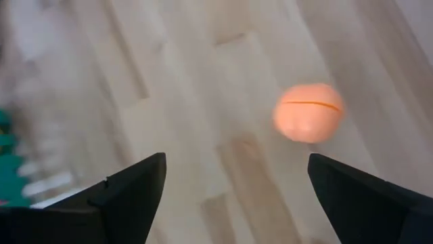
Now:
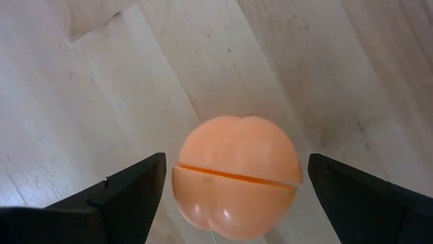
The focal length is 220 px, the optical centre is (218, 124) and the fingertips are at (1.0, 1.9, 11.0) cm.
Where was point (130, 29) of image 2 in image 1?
[249, 43]
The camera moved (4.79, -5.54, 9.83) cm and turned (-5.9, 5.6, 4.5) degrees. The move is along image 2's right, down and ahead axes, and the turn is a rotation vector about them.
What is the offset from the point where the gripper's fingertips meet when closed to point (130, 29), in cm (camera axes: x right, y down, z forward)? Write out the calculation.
Same point in image 1: (249, 43)
Lens distortion: small
Without the rotation = (249, 43) rotated by (5.9, -5.6, -4.5) degrees = (221, 15)
Parallax in x = 221 - 130 = 91 px
Pixels from centre = 221 - 218 = 3 px
Depth = (focal length * move right - pixels from centre * move ahead) / parallax = (220 * 4.79 - 3 * 9.83) / 91 = (1053.8 - 29.49) / 91 = 1024.31 / 91 = 11.3 cm
Right of the camera = (x - centre x) * depth / focal length = (130 - 218) * 11.3 / 220 = -4.5 cm
Down from the camera = (y - centre y) * depth / focal length = (29 - 124) * 11.3 / 220 = -4.9 cm
From the fingertips = (right, down, depth) - fingertips = (-4.5, -4.9, 11.3) - (1.0, 1.9, 11.0) = (-5.5, -6.8, 0.3) cm
If I closed now, would that point be between the fingertips? no
